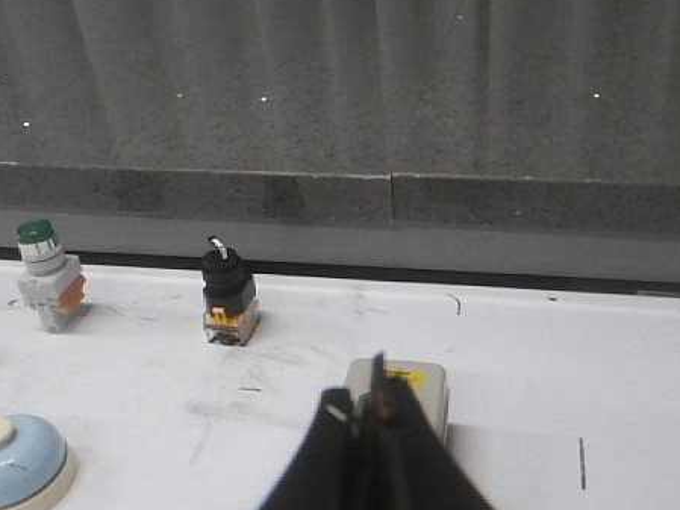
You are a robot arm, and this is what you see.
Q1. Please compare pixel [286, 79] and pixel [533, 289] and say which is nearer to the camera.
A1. pixel [533, 289]

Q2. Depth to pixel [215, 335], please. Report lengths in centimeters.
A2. 52.6 cm

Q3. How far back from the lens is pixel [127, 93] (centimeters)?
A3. 72.1 cm

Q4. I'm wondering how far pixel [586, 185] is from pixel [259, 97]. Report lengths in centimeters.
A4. 32.1 cm

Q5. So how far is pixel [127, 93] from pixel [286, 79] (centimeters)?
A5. 15.3 cm

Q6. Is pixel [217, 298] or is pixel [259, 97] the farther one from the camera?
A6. pixel [259, 97]

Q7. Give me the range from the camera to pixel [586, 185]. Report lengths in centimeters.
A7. 49.4 cm

